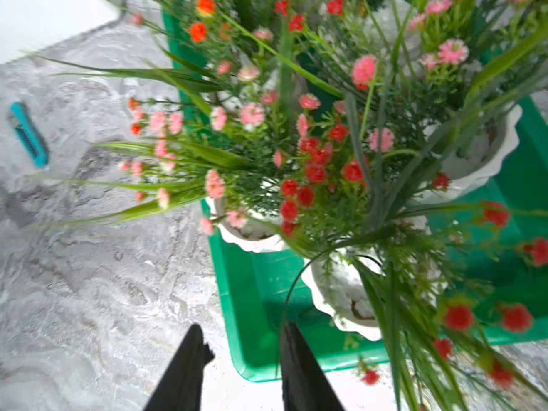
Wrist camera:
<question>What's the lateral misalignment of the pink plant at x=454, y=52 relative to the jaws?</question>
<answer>8.5 cm to the right</answer>
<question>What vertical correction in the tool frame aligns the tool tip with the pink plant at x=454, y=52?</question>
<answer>8.1 cm up</answer>
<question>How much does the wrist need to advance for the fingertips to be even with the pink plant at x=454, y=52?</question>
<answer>6.3 cm</answer>
